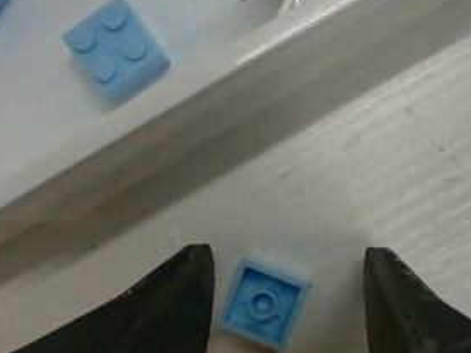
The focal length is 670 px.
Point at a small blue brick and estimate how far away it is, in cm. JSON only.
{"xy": [120, 58], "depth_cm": 14.3}
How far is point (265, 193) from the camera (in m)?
0.156
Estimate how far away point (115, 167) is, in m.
0.131
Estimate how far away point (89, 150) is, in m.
0.112
